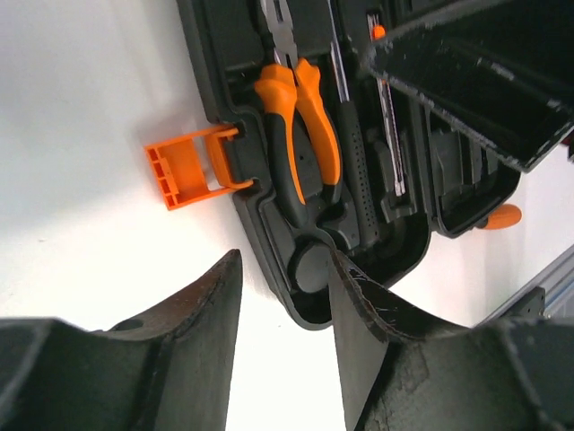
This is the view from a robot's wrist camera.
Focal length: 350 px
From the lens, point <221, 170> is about 0.192 m away.
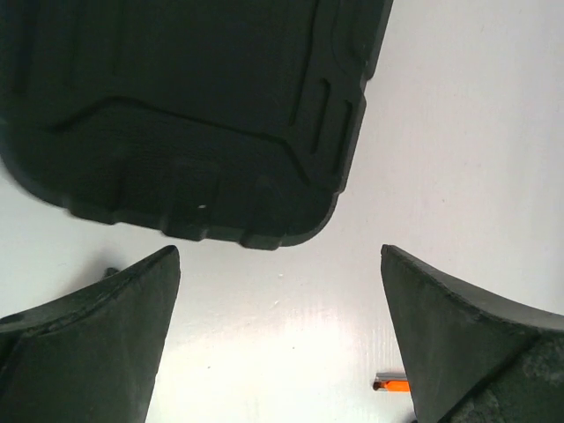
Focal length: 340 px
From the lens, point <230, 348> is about 0.219 m away.
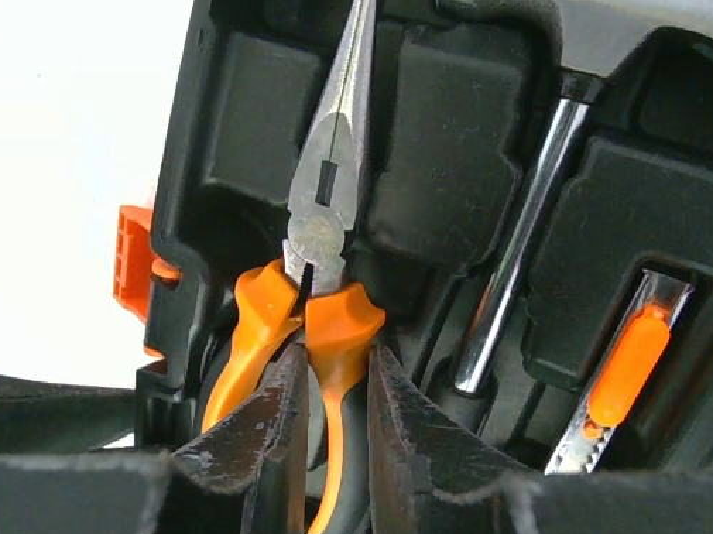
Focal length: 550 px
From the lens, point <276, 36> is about 0.143 m away.
